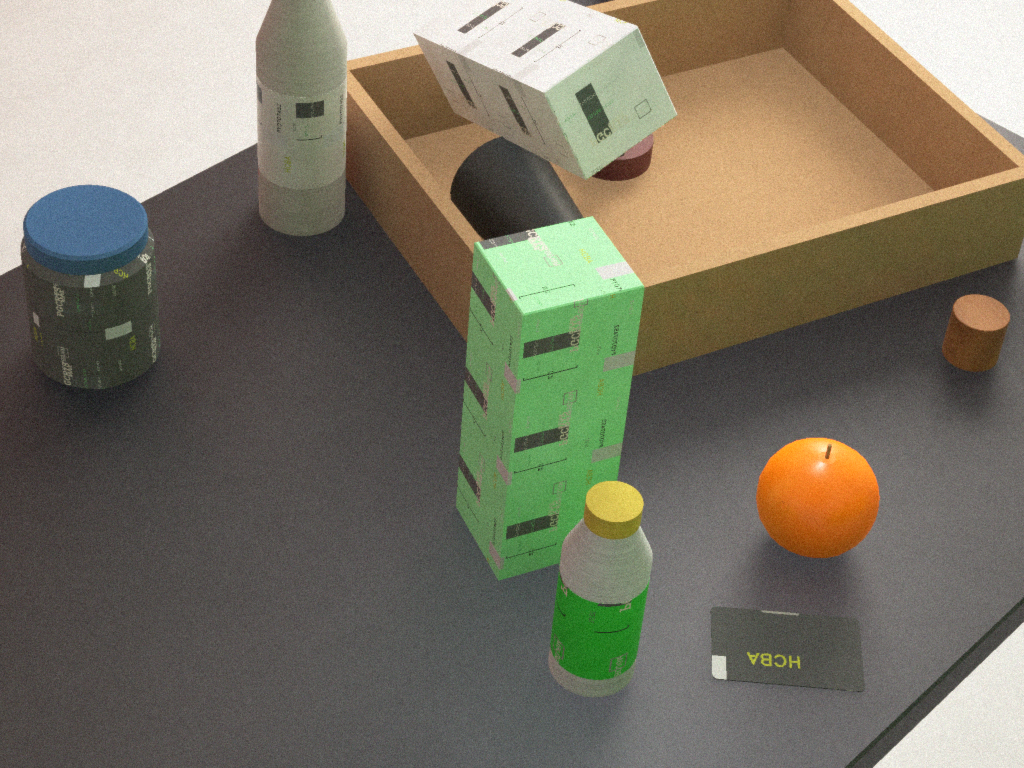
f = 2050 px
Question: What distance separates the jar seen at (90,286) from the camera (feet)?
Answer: The depth of the jar seen at (90,286) is 4.0 feet.

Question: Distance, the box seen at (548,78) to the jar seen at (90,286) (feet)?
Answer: A string stretched from the box seen at (548,78) to the jar seen at (90,286) would measure 1.0 feet.

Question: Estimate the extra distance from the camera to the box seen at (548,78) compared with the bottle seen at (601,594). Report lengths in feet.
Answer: The box seen at (548,78) is farther from the camera than the bottle seen at (601,594) by 0.6 feet.

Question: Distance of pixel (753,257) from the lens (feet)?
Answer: Pixel (753,257) lies at roughly 4.3 feet from the camera.

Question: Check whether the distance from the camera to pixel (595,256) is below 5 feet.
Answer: Yes.

